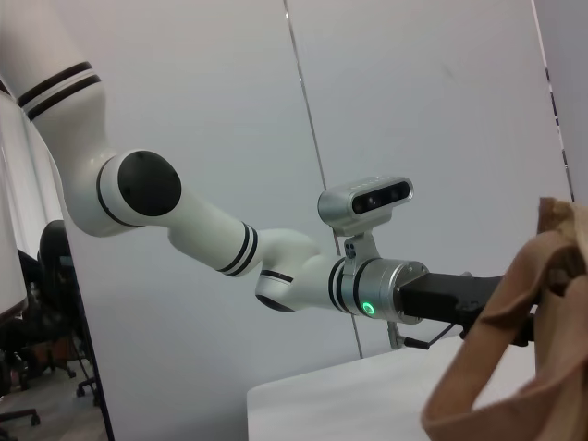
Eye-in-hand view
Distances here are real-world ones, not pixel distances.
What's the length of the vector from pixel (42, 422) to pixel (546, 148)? approximately 246.6 centimeters
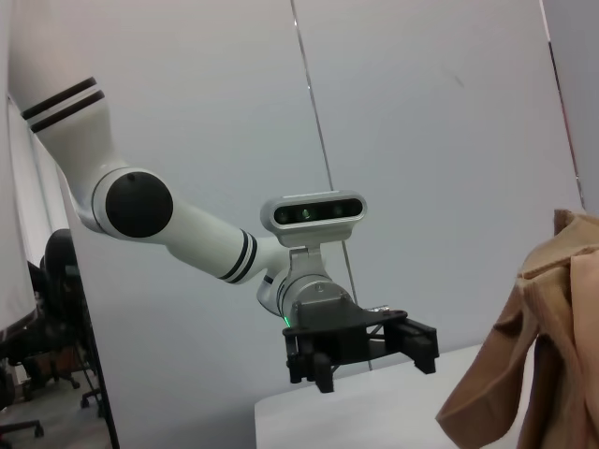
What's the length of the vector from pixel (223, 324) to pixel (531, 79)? approximately 62.8 centimeters
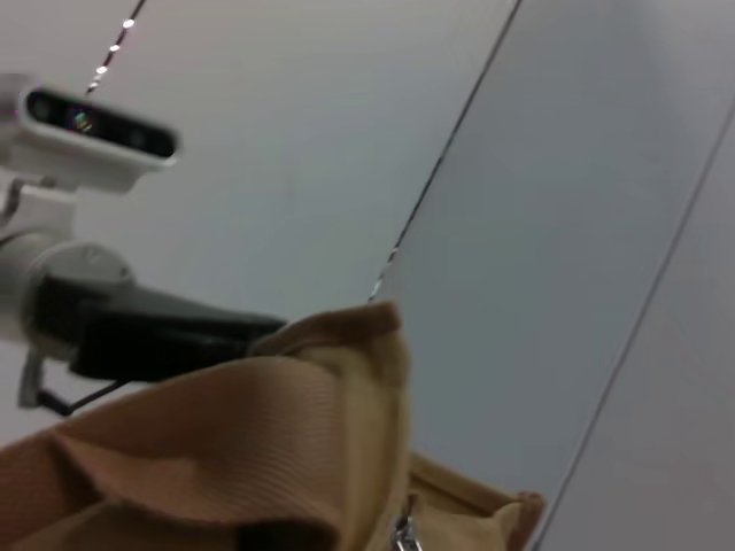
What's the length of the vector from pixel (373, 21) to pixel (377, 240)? approximately 26.9 centimeters
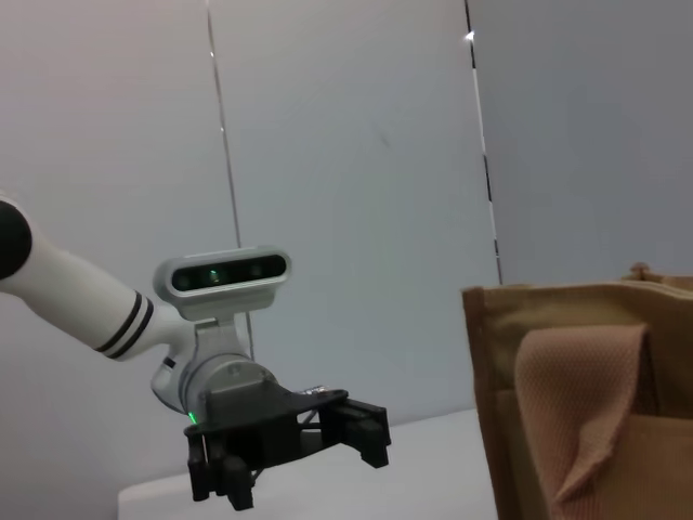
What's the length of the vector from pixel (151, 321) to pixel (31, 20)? approximately 50.6 centimeters
